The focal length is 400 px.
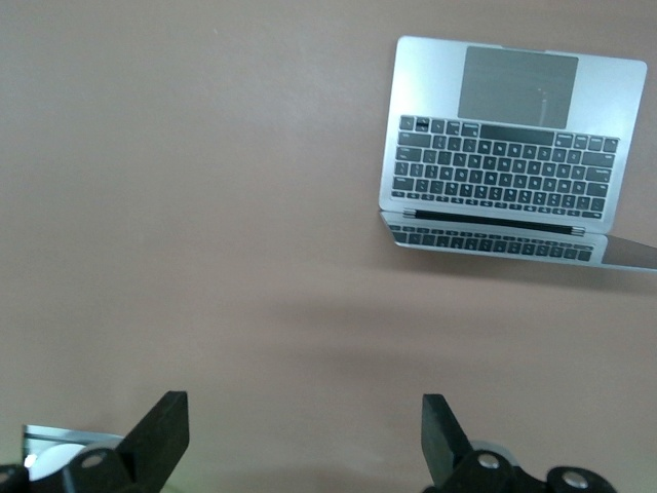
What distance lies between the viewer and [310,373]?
1.821 ft

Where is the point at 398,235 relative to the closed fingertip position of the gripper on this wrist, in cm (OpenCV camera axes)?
(7.5, -7.7, 22.3)

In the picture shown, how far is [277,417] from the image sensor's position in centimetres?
56.8

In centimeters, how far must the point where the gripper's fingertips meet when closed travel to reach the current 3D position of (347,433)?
45.3

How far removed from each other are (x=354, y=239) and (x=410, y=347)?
0.550 feet

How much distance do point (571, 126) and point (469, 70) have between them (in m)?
0.145

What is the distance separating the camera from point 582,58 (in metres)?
0.475

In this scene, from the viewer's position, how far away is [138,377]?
56.4 centimetres

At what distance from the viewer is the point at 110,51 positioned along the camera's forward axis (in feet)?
1.613

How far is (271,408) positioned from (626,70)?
631mm

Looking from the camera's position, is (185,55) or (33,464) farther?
(33,464)

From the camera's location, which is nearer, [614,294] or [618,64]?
[618,64]

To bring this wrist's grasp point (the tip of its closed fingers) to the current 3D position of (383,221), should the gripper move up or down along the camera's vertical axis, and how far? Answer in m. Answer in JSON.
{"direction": "up", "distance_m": 0.101}

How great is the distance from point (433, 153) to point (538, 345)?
11.74 inches

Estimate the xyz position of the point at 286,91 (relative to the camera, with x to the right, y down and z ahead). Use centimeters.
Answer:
(-5.6, -19.8, 49.5)

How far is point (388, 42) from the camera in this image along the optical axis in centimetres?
48.2

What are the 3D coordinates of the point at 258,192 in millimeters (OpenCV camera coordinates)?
(-95, -76, 516)

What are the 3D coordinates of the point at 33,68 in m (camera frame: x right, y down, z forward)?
(-0.376, -0.230, 0.497)

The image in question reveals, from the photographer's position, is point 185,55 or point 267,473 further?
point 267,473

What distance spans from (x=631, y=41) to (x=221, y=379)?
0.678m

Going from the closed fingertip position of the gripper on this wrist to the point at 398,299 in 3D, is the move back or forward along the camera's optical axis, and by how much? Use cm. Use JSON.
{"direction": "forward", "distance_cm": 37.0}

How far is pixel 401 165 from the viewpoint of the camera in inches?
19.71

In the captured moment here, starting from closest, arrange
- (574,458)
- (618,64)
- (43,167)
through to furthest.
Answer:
(618,64) < (43,167) < (574,458)

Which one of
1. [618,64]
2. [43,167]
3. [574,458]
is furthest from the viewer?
[574,458]

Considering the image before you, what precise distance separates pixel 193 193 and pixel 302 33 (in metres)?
0.242

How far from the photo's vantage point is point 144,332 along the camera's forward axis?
21.75 inches

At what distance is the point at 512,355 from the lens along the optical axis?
54.3cm
